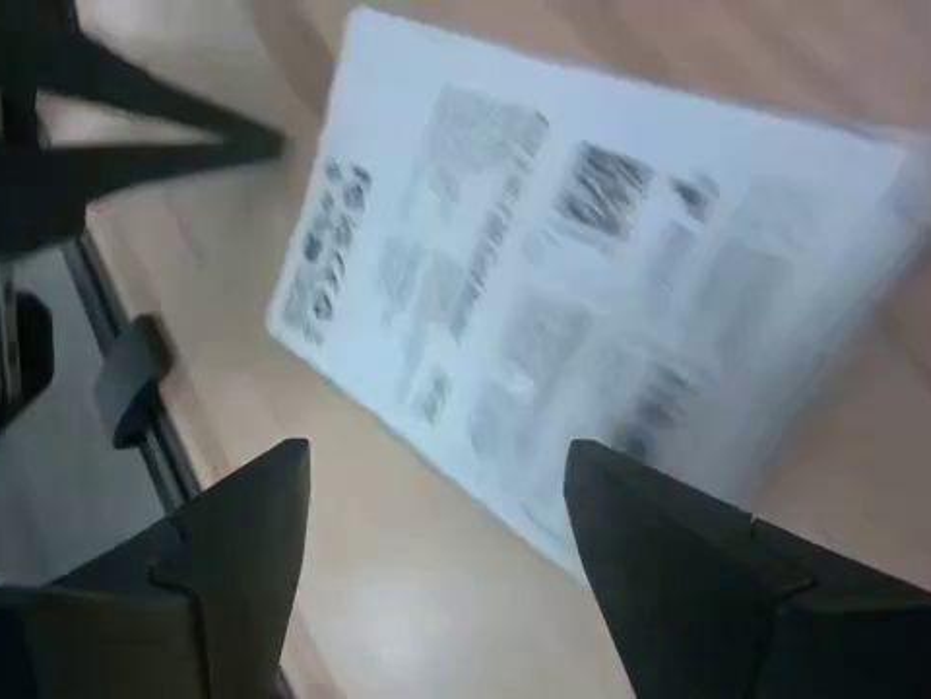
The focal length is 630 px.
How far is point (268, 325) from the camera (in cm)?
20.0
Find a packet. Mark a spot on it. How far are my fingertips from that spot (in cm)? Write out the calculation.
Where the fingertips would meet: at (440, 460), depth ≈ 10.9 cm
Packet: at (609, 292), depth ≈ 12.6 cm
Ahead = object depth - fingertip depth = 12.6 - 10.9 = 1.7 cm
Right of the fingertips ≈ 3.6 cm
Down from the fingertips ≈ -3.1 cm
Total distance = √(ahead² + right² + down²) = √(1.7² + 3.6² + (-3.1)²) = 5.0 cm
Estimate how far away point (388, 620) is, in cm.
17.3
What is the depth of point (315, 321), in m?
0.186
